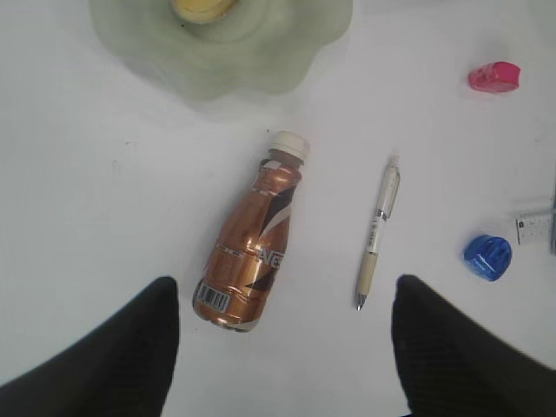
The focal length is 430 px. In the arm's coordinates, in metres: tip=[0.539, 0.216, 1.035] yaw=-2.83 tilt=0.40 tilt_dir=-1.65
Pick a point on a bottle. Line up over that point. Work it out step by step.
Bottle: at (234, 287)
Going straight down, the gripper lands at: (237, 235)
Gap right in the image ≈ -0.002 m
Gap up in the image ≈ -0.039 m
Image right, in the arm's axes = (cos(yaw), sin(yaw)) = (cos(-2.83), sin(-2.83)) = (-0.952, -0.307)
Image up, in the arm's axes = (-sin(yaw), cos(yaw)) = (0.307, -0.952)
Move = gap right × image right + gap up × image up = -0.002 × (-0.952, -0.307) + (-0.039) × (0.307, -0.952) = (-0.010, 0.038) m
Goal = tip + move = (0.539, 0.216) + (-0.010, 0.038) = (0.529, 0.254) m
Distance to move = √((-0.010)² + 0.038²) = 0.039 m
Lined up before the move (within 0.02 m)? 0.039 ≥ 0.02, so no
